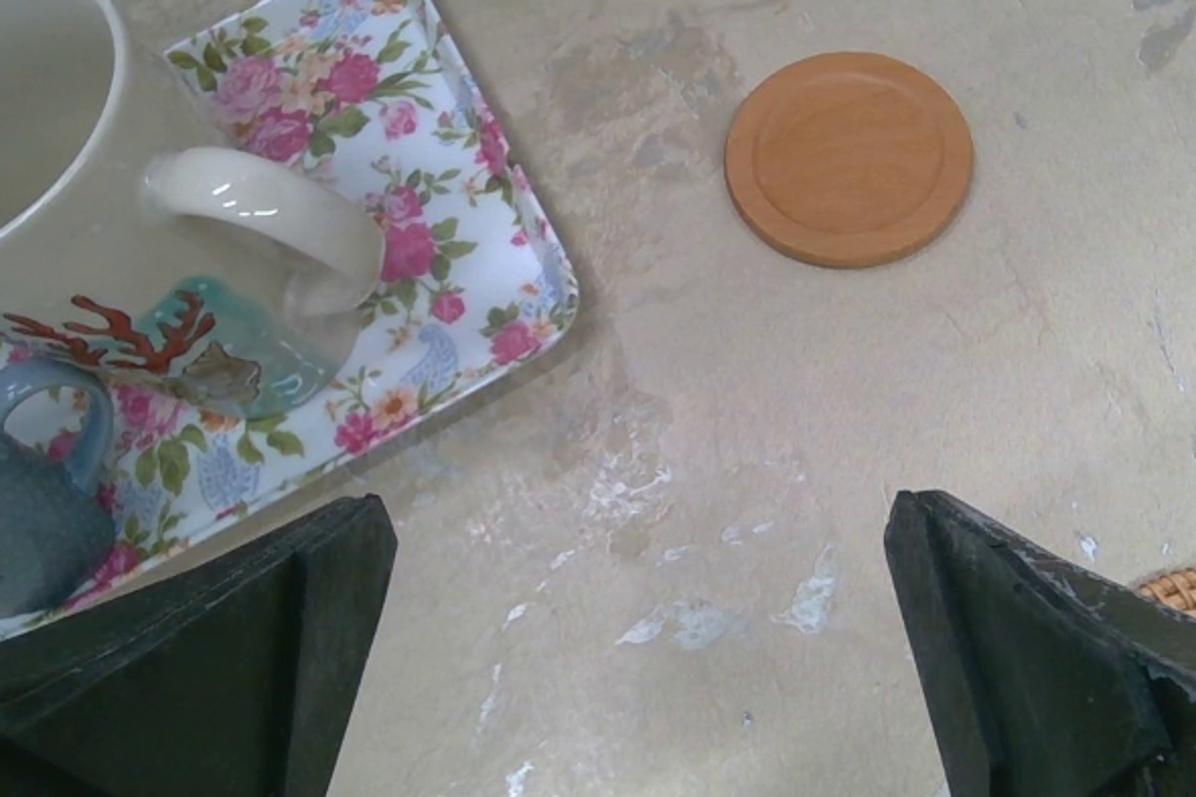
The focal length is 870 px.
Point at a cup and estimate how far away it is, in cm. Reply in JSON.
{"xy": [45, 211], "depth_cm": 19.2}
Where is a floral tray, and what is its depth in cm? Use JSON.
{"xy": [331, 80], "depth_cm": 36.9}
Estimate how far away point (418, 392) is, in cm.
31.4
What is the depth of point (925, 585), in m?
0.136
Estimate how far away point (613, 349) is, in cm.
31.2
